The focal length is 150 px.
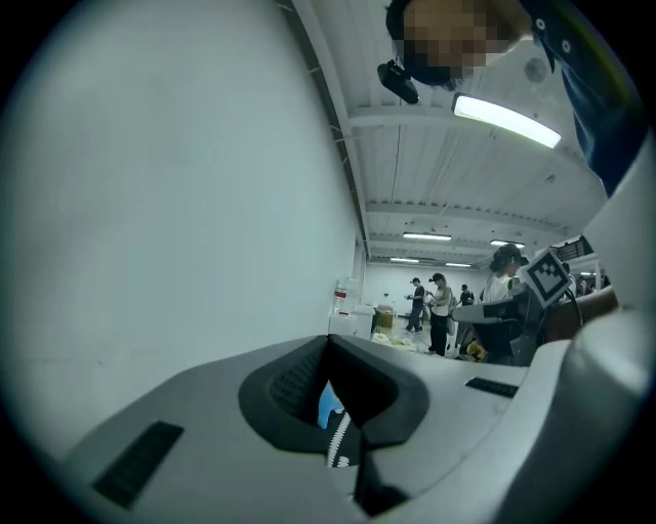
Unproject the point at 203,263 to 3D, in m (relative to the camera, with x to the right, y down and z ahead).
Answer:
(-0.352, 0.013, 0.382)

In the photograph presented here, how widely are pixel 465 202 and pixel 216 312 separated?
414.1cm

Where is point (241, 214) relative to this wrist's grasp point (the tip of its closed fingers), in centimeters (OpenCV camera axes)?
(-31.0, -21.5, 39.9)

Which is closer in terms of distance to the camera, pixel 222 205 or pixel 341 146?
pixel 222 205

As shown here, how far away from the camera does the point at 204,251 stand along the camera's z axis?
0.384m

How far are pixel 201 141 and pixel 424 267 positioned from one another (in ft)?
18.827

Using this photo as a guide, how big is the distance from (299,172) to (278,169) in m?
0.240

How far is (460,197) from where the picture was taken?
2395 mm

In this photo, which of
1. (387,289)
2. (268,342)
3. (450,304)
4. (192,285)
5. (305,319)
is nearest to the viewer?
(192,285)

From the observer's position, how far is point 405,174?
2.245 meters

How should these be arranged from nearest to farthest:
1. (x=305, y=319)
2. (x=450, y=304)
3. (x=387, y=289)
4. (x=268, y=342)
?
(x=268, y=342)
(x=305, y=319)
(x=450, y=304)
(x=387, y=289)

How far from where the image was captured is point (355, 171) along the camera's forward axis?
2129mm

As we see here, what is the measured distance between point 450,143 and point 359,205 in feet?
6.318

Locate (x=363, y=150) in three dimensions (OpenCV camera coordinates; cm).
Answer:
(54.9, -156.0, 193.1)

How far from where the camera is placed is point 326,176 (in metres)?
1.366

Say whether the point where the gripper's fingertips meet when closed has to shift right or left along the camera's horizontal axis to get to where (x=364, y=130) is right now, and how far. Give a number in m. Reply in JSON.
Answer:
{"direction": "right", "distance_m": 0.482}

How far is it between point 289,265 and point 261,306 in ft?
0.964

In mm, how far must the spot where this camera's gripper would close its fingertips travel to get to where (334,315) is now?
1815

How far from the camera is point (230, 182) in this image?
43.8cm

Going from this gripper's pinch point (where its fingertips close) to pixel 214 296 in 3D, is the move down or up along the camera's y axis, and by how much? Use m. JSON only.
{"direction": "down", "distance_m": 0.064}

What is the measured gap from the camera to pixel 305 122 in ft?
2.880

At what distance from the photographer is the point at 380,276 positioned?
4.891 m

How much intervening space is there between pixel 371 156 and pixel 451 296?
120.10 inches

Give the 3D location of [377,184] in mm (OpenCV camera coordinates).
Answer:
(980, -1394, 2652)

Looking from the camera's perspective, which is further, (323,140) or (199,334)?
(323,140)

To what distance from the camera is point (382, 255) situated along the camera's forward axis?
4806 millimetres
